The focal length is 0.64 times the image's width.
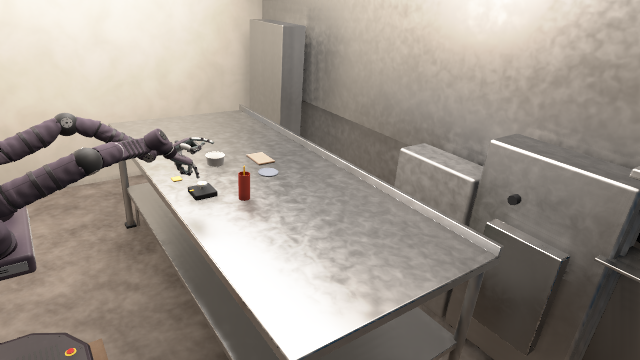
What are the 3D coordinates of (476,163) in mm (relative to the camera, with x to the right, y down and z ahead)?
(997, -105, 2620)

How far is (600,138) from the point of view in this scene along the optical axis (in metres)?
2.02

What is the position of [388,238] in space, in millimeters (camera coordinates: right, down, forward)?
(314, 268, 1884)

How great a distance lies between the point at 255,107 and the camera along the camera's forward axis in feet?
14.27

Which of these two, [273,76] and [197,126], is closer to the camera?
[197,126]

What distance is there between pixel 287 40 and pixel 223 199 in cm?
210.6

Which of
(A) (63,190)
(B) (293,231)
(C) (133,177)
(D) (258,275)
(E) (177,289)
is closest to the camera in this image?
(D) (258,275)

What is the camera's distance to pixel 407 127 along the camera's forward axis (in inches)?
119.59

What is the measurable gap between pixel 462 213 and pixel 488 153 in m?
0.40

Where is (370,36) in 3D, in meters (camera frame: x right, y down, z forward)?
(0.389, -1.106, 3.170)

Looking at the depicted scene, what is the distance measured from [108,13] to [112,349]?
286.5 cm

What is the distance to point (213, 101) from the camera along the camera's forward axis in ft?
14.84

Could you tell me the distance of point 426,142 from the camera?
291.8 centimetres

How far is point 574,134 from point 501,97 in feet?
1.48

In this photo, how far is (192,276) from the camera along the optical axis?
234.5 cm

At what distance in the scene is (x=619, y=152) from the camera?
1.97m

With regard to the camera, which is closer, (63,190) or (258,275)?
(258,275)

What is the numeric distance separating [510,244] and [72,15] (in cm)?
379.4

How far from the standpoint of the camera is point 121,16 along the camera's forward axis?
3.71 meters

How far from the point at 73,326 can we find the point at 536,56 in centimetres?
302.3

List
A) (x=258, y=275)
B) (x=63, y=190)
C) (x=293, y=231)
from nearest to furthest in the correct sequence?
(x=258, y=275), (x=293, y=231), (x=63, y=190)

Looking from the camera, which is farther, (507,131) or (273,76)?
(273,76)

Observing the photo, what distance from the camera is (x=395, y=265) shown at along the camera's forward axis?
169.6 cm
